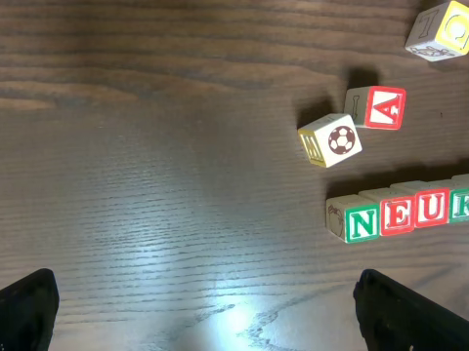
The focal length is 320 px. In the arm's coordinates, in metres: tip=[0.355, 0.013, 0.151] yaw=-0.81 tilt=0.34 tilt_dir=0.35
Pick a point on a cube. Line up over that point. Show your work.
Cube: pixel (446, 28)
Going straight down, the gripper lands at: (173, 189)
Gap right in the image ≈ 0.194 m
Gap up in the image ≈ 0.123 m
Image right, in the arm's axes = (cos(yaw), sin(yaw)) = (cos(-0.81), sin(-0.81)) = (0.689, -0.724)
Image up, in the arm's axes = (-sin(yaw), cos(yaw)) = (0.724, 0.689)
Move = gap right * image right + gap up * image up = 0.194 * (0.689, -0.724) + 0.123 * (0.724, 0.689) = (0.223, -0.056) m
New position = tip + move = (0.355, 0.013) + (0.223, -0.056) = (0.578, -0.043) m
Length of the move = sqrt(0.223^2 + (-0.056)^2) = 0.230 m
Lined up before the move (within 0.02 m)? 0.230 >= 0.02, so no
